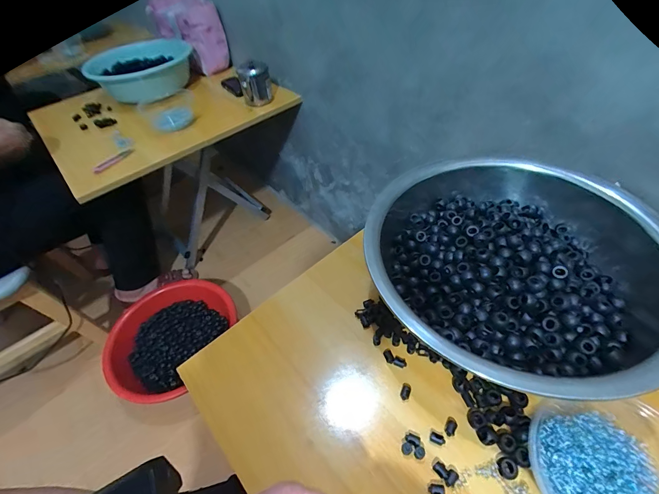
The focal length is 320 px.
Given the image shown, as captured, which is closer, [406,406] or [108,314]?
[406,406]

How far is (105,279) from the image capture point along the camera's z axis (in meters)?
1.114

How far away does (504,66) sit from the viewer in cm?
49.0

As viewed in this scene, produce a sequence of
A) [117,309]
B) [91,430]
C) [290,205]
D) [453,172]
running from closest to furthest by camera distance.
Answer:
[453,172] → [91,430] → [117,309] → [290,205]

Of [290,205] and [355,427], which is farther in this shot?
[290,205]

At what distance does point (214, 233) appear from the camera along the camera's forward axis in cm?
123.1

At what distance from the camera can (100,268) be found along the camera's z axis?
1.179 meters

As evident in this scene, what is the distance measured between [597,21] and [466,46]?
17.3cm

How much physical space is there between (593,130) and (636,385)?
1.150 feet

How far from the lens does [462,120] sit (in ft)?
1.905

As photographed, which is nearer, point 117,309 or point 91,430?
point 91,430

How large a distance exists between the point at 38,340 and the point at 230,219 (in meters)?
0.644

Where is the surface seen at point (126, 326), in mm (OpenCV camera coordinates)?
(-559, 219, 889)

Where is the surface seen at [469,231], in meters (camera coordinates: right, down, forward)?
(0.172, -0.019, 0.398)

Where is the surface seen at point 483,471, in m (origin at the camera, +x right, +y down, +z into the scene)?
(0.148, 0.215, 0.310)

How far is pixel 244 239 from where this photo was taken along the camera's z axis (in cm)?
120.8

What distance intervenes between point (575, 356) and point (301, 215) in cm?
102.2

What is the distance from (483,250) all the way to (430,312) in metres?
0.100

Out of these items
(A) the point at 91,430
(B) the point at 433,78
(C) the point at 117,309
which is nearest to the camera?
(B) the point at 433,78

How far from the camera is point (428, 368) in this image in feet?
1.241

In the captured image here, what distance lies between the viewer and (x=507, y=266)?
0.363 m

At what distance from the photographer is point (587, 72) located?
1.361ft

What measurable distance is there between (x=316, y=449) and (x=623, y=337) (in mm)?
333
